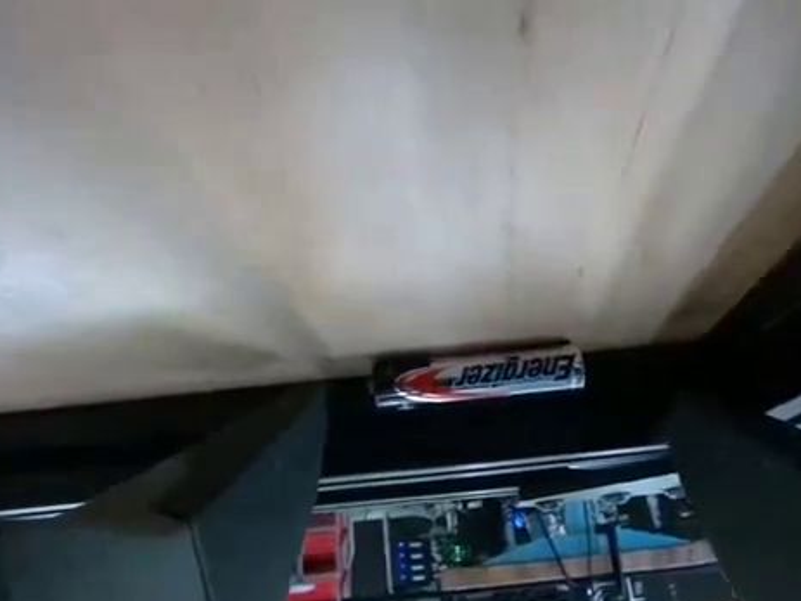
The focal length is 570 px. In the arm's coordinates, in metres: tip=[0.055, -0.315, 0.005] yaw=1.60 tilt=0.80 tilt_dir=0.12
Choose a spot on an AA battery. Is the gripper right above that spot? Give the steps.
AA battery: pixel (478, 374)
Spot straight below the gripper: (504, 377)
Gap right in the image ~ -0.005 m
Gap up in the image ~ -0.001 m
Image right, in the arm's axes = (cos(yaw), sin(yaw)) = (cos(1.60), sin(1.60)) = (-0.029, 1.000)
Image up, in the arm's axes = (-sin(yaw), cos(yaw)) = (-1.000, -0.029)
Move = gap right * image right + gap up * image up = -0.005 * (-0.029, 1.000) + (-0.001) * (-1.000, -0.029) = (0.001, -0.005) m
Target = tip + move = (0.055, -0.315) + (0.001, -0.005) = (0.056, -0.320) m
Distance to move = sqrt(0.001**2 + (-0.005)**2) = 0.005 m
Lined up (within 0.02 m)? 0.005 < 0.02, so yes
